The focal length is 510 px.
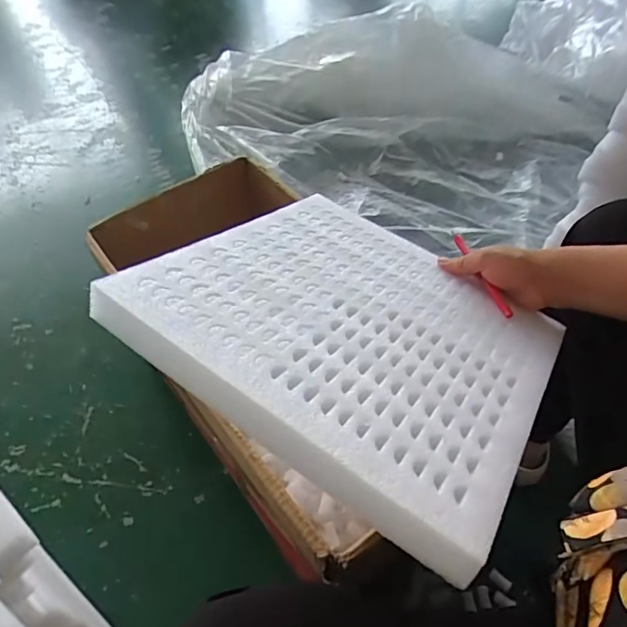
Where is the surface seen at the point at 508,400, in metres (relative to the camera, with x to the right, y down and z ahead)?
(0.163, 0.073, 0.427)

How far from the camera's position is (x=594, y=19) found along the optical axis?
5.188 ft

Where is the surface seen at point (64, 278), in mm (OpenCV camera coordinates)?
(-599, -84, 1237)

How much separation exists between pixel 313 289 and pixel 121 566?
1.992ft

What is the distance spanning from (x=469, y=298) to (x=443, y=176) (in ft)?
3.002

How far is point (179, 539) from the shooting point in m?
0.830

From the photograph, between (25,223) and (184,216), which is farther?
(25,223)

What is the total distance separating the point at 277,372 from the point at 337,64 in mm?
1509

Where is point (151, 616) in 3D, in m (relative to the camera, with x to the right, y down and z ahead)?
(-0.240, 0.447, 0.758)

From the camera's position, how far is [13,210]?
1467 mm

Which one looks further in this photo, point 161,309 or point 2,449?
point 2,449

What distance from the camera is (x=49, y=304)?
1.175 m

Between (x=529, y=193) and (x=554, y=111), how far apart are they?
326 mm

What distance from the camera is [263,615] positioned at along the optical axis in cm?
44.3

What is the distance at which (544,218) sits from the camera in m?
1.239

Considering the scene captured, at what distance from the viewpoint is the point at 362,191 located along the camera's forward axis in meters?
1.360

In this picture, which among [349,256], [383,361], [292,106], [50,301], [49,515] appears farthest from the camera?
[292,106]

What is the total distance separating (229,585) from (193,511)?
0.421 feet

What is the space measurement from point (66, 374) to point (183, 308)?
0.772 metres

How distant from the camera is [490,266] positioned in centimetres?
54.8

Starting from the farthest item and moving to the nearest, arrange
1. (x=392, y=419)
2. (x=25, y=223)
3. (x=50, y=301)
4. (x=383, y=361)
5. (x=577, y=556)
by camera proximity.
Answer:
(x=25, y=223) → (x=50, y=301) → (x=383, y=361) → (x=392, y=419) → (x=577, y=556)

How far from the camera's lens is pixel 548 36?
160.2 centimetres

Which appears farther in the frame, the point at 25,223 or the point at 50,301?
the point at 25,223
